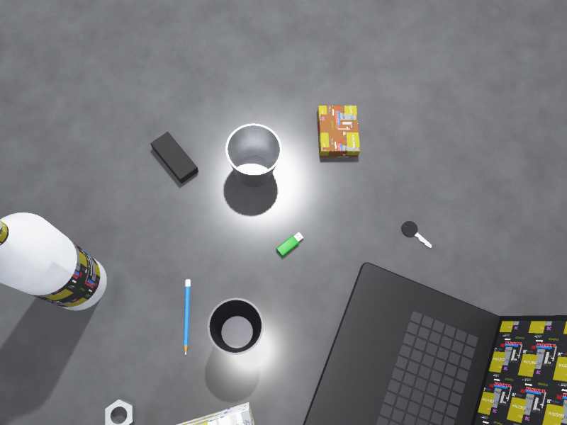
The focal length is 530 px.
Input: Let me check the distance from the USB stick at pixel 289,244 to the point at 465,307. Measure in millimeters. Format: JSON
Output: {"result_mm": 304}
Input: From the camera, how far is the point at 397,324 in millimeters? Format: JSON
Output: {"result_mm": 848}
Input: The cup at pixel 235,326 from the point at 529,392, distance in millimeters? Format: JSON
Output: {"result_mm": 434}
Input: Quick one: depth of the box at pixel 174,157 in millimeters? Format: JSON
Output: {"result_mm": 901}
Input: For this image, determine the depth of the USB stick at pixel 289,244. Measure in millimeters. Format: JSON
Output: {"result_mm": 879}
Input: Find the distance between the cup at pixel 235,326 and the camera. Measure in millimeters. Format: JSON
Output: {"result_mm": 839}
